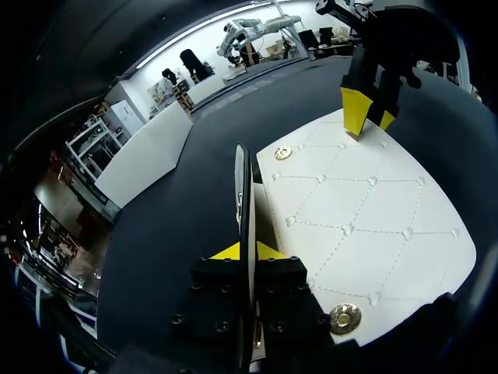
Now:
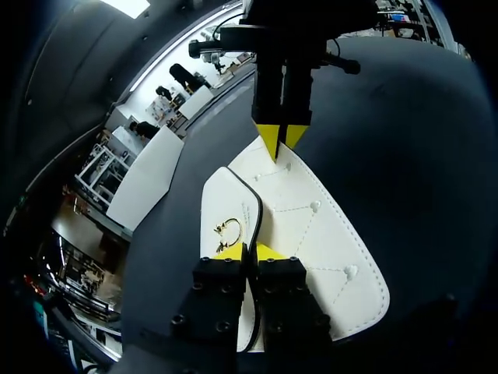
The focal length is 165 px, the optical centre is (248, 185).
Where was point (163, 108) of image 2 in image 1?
[164, 91]
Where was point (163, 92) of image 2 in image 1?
[169, 75]
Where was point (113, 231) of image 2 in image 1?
[94, 207]
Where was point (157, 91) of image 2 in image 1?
[163, 73]
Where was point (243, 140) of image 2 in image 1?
[279, 126]
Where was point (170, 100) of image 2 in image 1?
[174, 85]
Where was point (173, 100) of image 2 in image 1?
[177, 85]
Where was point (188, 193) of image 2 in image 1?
[206, 171]
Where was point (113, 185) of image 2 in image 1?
[101, 160]
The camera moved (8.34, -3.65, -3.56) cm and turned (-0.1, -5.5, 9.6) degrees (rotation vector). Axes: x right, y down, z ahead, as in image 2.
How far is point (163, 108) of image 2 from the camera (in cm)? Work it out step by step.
In image 1: (164, 91)
Lens distortion: too large to triangulate
Depth ~ 470.3 cm
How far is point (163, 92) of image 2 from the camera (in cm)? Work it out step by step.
In image 1: (169, 75)
Lens distortion: too large to triangulate
Depth ~ 418.5 cm
